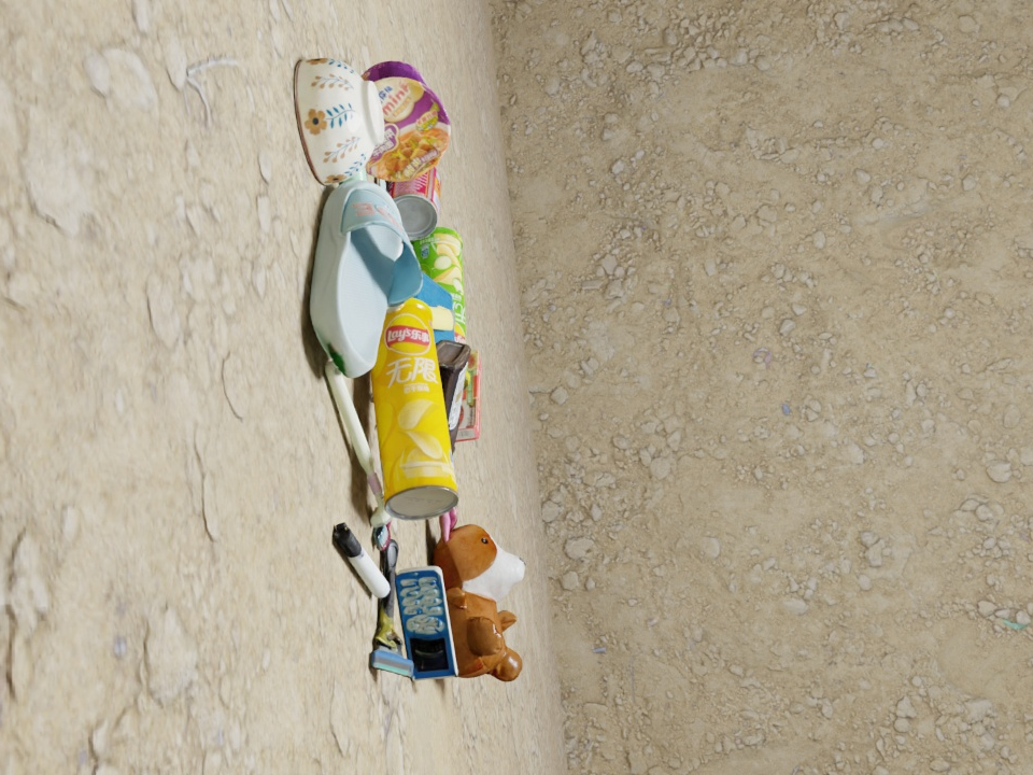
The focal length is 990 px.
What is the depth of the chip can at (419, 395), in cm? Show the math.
Edges: (398, 306), (423, 519)
True span across the view ≈ 20.6 cm
Span in the image = √((423 − 398)² + (519 − 306)²) = 214 px
Distance from the camera = focal length × true span / span in the image = 990 × 20.6 / 214 = 95.3 cm
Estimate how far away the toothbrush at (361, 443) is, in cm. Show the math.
Edges: (331, 360), (383, 526)
True span across the view ≈ 15.8 cm
Span in the image = √((383 − 331)² + (526 − 360)²) = 174 px
Distance from the camera = focal length × true span / span in the image = 990 × 15.8 / 174 = 89.9 cm
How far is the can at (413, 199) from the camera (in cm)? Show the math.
Edges: (402, 181), (423, 238)
True span across the view ≈ 7.4 cm
Span in the image = √((423 − 402)² + (238 − 181)²) = 61 px
Distance from the camera = focal length × true span / span in the image = 990 × 7.4 / 61 = 120.1 cm
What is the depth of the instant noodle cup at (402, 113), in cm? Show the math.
Edges: (402, 61), (402, 181)
True span across the view ≈ 12.7 cm
Span in the image = 181 − 61 = 120 px
Distance from the camera = focal length × true span / span in the image = 990 × 12.7 / 120 = 104.8 cm
